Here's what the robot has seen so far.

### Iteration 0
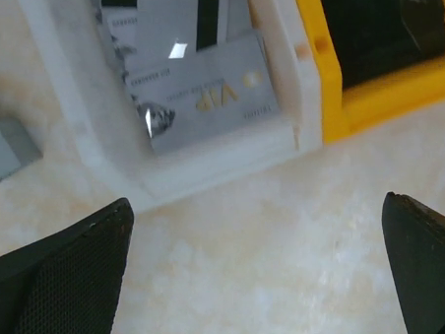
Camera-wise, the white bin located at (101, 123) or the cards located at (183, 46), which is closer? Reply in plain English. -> The nearer to the camera, of the white bin located at (101, 123) and the cards located at (183, 46), is the white bin.

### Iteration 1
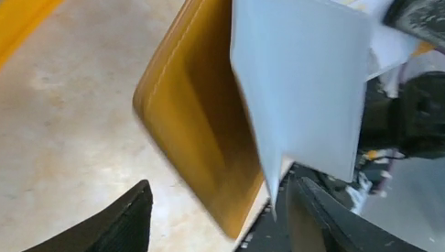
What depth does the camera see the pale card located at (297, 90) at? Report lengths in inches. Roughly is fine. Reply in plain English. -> The pale card located at (297, 90) lies at roughly 5 inches from the camera.

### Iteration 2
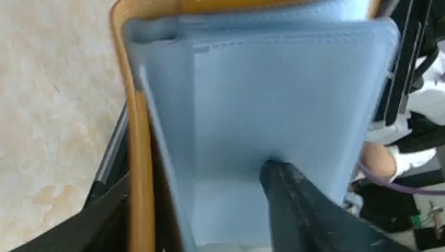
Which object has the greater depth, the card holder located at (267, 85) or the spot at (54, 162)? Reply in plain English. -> Of the two, the card holder located at (267, 85) and the spot at (54, 162), the farther is the spot at (54, 162).
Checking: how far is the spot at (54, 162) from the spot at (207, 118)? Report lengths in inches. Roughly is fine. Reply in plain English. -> From the spot at (54, 162) to the spot at (207, 118) it is 13 inches.
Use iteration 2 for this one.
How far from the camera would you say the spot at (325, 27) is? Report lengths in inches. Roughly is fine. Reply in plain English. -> Looking through the camera, the spot at (325, 27) is about 5 inches away.
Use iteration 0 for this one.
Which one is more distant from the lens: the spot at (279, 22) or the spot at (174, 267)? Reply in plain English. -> Looking at the spot at (279, 22) and the spot at (174, 267), the one further back is the spot at (174, 267).

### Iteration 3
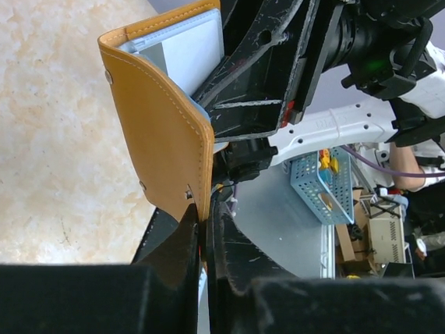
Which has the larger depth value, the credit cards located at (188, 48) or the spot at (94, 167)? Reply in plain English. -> Between the credit cards located at (188, 48) and the spot at (94, 167), the one lying at greater depth is the spot at (94, 167).
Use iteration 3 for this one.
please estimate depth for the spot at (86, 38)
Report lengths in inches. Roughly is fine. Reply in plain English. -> From the lens, the spot at (86, 38) is about 20 inches away.
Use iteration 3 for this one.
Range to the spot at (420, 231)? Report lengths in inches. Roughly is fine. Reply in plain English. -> The spot at (420, 231) lies at roughly 159 inches from the camera.
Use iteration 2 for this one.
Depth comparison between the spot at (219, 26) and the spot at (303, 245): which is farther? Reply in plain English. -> For the spot at (219, 26) versus the spot at (303, 245), the deeper object is the spot at (219, 26).
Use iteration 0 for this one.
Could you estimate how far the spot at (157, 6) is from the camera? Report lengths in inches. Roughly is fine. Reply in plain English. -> The spot at (157, 6) has a depth from the camera of 10 inches.
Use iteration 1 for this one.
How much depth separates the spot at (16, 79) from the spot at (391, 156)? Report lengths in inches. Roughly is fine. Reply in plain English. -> Seen from the camera, the spot at (391, 156) lies further off than the spot at (16, 79) by about 11 inches.
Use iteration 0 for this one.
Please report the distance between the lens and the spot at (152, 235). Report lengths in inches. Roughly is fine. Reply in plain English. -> The spot at (152, 235) appears at a camera distance of 12 inches.
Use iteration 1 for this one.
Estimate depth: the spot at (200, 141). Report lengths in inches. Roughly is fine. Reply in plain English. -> Looking through the camera, the spot at (200, 141) is about 5 inches away.
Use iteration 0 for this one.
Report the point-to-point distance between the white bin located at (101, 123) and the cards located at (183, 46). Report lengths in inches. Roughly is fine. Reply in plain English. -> In the real scene, the white bin located at (101, 123) and the cards located at (183, 46) are separated by 3 inches, point to point.
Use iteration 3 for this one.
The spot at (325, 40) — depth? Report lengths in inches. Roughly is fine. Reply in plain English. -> The range from the camera to the spot at (325, 40) is 8 inches.
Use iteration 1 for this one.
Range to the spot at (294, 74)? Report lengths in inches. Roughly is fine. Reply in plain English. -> The spot at (294, 74) appears at a camera distance of 5 inches.
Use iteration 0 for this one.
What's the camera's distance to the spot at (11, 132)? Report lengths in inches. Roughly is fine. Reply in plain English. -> The distance between the camera and the spot at (11, 132) comes out to 10 inches.
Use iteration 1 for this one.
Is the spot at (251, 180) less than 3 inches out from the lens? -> No.
